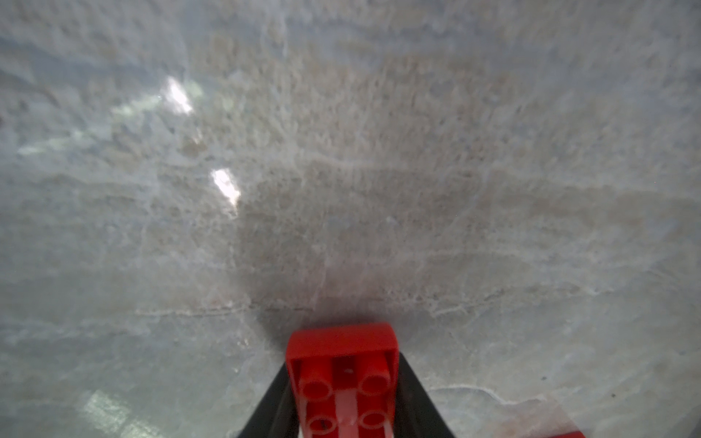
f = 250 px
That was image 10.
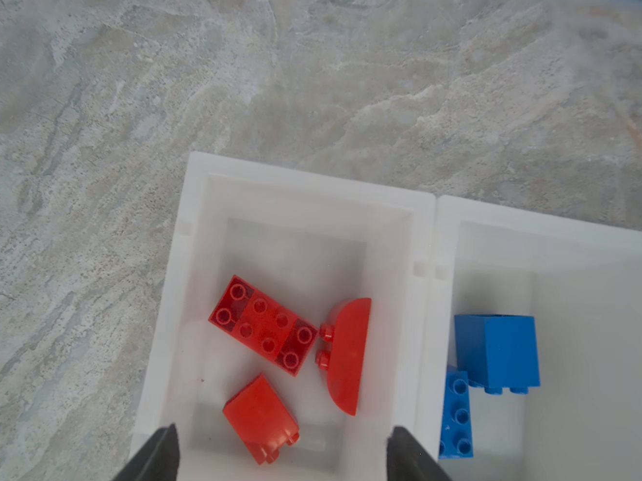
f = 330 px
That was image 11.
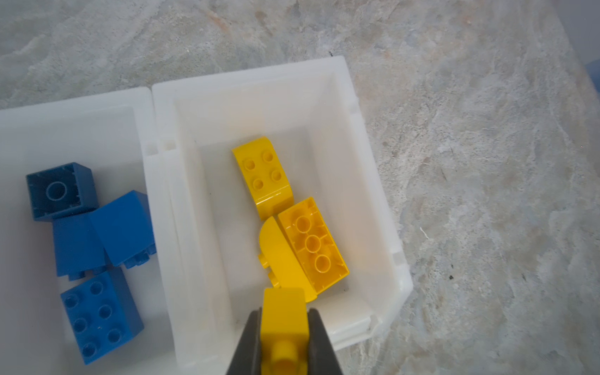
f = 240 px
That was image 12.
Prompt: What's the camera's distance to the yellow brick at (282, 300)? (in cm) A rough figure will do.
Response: Roughly 9 cm.

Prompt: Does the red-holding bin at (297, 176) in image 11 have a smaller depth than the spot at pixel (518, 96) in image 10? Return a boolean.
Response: False

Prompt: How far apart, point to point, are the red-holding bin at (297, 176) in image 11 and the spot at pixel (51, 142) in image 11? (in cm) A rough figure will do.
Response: Roughly 20 cm.

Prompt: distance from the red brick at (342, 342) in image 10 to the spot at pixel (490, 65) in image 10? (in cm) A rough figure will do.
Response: Roughly 8 cm.

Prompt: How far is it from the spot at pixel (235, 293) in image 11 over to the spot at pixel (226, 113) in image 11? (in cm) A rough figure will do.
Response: Roughly 13 cm.

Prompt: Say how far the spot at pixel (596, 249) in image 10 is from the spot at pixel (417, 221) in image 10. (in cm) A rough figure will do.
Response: Roughly 7 cm.

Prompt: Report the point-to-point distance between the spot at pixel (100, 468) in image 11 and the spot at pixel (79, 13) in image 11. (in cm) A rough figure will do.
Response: Roughly 31 cm.

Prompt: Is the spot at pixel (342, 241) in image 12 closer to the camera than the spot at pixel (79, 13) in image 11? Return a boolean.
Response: True

